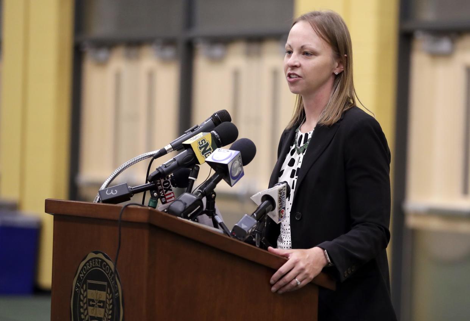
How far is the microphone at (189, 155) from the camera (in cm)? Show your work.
Opposite edges: (148, 179), (237, 128)
Physical size across the line of sight ≈ 23.6 cm
Size in the image = √((237 - 148)² + (179 - 128)²) = 103 px
Focal length ≈ 2760 px
Distance = focal length × physical size / size in the image = 2760 × 23.6 / 103 = 632.4 cm
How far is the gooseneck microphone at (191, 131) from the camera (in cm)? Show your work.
Opposite edges: (152, 157), (228, 113)
Physical size across the line of sight ≈ 20.4 cm
Size in the image = √((228 - 152)² + (157 - 113)²) = 88 px
Distance = focal length × physical size / size in the image = 2760 × 20.4 / 88 = 639.8 cm
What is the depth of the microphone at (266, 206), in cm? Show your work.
Opposite edges: (231, 234), (287, 183)
Physical size across the line of sight ≈ 17.7 cm
Size in the image = √((287 - 231)² + (234 - 183)²) = 76 px
Distance = focal length × physical size / size in the image = 2760 × 17.7 / 76 = 642.8 cm
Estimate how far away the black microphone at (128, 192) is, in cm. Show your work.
Opposite edges: (99, 199), (189, 176)
Physical size across the line of sight ≈ 21.4 cm
Size in the image = √((189 - 99)² + (199 - 176)²) = 93 px
Distance = focal length × physical size / size in the image = 2760 × 21.4 / 93 = 635.1 cm
